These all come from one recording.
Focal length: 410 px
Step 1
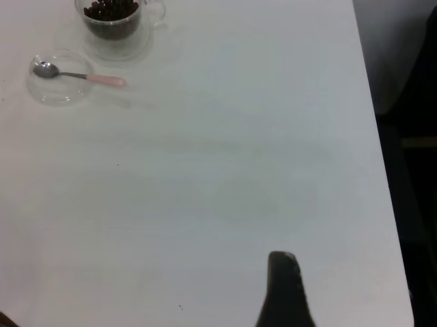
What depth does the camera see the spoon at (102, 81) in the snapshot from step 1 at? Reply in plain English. In camera coordinates, the spoon at (102, 81) in the snapshot from step 1 has a depth of 55.8 centimetres.
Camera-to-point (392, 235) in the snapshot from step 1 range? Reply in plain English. Seen from the camera, point (392, 235) in the snapshot from step 1 lies at a depth of 47.9 centimetres.
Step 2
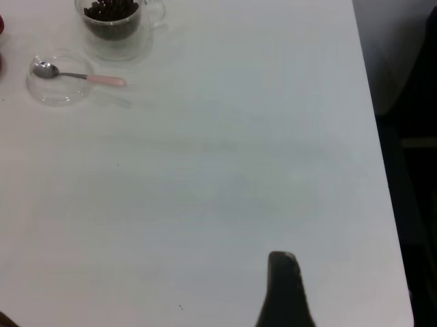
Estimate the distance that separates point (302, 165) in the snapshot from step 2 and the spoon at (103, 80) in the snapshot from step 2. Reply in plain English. The estimated distance from the spoon at (103, 80) in the snapshot from step 2 to point (302, 165) in the snapshot from step 2 is 28.5 centimetres.
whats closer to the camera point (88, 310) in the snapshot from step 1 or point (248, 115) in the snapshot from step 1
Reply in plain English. Of point (88, 310) in the snapshot from step 1 and point (248, 115) in the snapshot from step 1, the shallower in depth is point (88, 310) in the snapshot from step 1.
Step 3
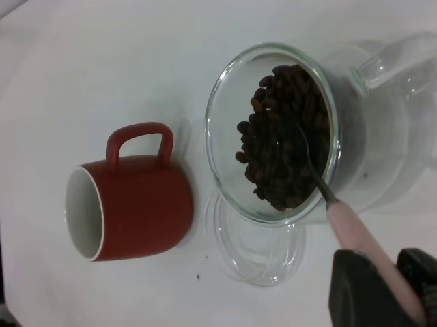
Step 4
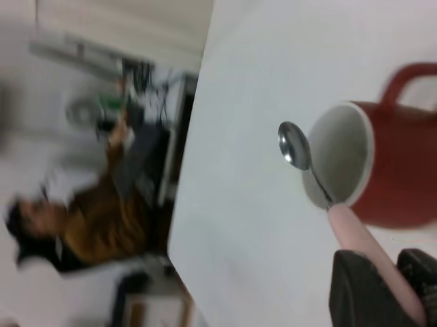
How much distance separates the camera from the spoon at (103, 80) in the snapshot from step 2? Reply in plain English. The spoon at (103, 80) in the snapshot from step 2 lies at roughly 55.9 centimetres from the camera.
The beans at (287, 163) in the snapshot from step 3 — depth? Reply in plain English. The beans at (287, 163) in the snapshot from step 3 lies at roughly 21.3 centimetres from the camera.
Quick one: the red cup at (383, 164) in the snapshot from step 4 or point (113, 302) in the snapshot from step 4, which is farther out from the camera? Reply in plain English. In terms of distance to the camera, between point (113, 302) in the snapshot from step 4 and the red cup at (383, 164) in the snapshot from step 4 the larger belongs to point (113, 302) in the snapshot from step 4.
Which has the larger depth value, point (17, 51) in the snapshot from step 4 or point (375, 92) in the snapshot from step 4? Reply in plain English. When point (17, 51) in the snapshot from step 4 and point (375, 92) in the snapshot from step 4 are compared by camera distance, the farther is point (17, 51) in the snapshot from step 4.
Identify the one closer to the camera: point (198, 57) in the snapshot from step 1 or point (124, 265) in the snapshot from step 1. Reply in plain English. Of point (124, 265) in the snapshot from step 1 and point (198, 57) in the snapshot from step 1, the one nearer the lens is point (124, 265) in the snapshot from step 1.
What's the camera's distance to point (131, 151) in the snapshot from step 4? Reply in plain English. The depth of point (131, 151) in the snapshot from step 4 is 146.3 centimetres.
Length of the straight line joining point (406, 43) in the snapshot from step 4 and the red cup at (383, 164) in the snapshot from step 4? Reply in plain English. Between point (406, 43) in the snapshot from step 4 and the red cup at (383, 164) in the snapshot from step 4, the distance is 15.9 centimetres.
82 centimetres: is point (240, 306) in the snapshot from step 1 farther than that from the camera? No.
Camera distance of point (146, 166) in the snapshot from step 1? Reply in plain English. Along the camera's viewing axis, point (146, 166) in the snapshot from step 1 is 50.4 centimetres out.
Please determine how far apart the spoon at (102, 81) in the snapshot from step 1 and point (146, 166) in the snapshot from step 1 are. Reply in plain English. The real-world distance between the spoon at (102, 81) in the snapshot from step 1 and point (146, 166) in the snapshot from step 1 is approximately 14.4 centimetres.
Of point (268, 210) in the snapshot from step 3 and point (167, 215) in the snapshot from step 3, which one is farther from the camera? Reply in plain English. Comparing point (268, 210) in the snapshot from step 3 and point (167, 215) in the snapshot from step 3, the more distant object is point (167, 215) in the snapshot from step 3.
